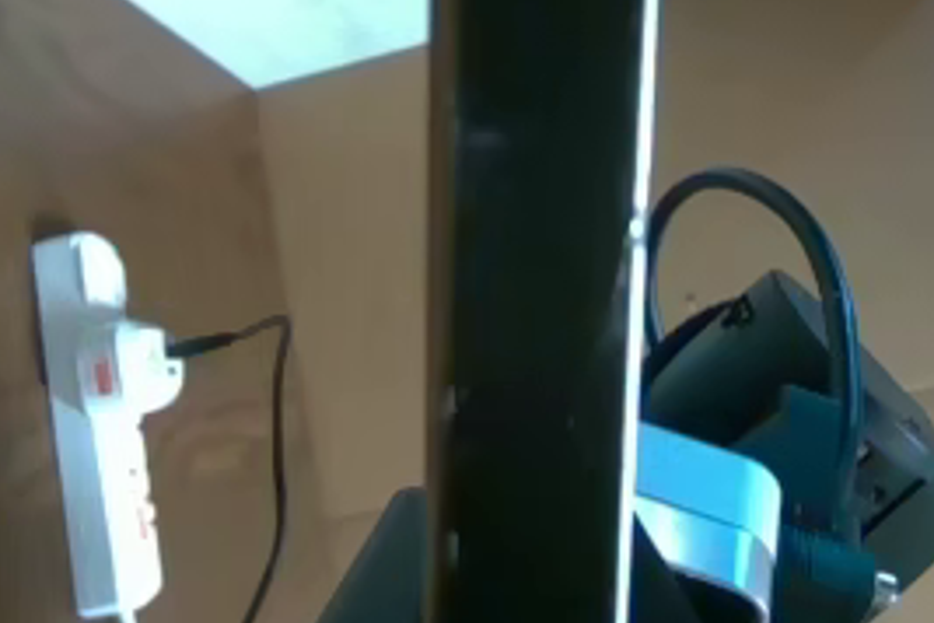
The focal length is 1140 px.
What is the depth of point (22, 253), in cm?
62.7
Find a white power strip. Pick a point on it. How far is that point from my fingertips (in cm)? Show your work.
Where the fingertips would meet: pixel (507, 550), depth ≈ 9.5 cm
White power strip: pixel (110, 369), depth ≈ 60.4 cm
Forward = object depth - fingertip depth = 60.4 - 9.5 = 50.9 cm
Right of the fingertips ≈ -21.7 cm
Down from the fingertips ≈ 8.4 cm
Straight-line distance = √(forward² + right² + down²) = √(50.9² + (-21.7)² + 8.4²) = 56.0 cm
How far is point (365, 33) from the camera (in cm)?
104.3
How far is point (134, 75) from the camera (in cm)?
84.2
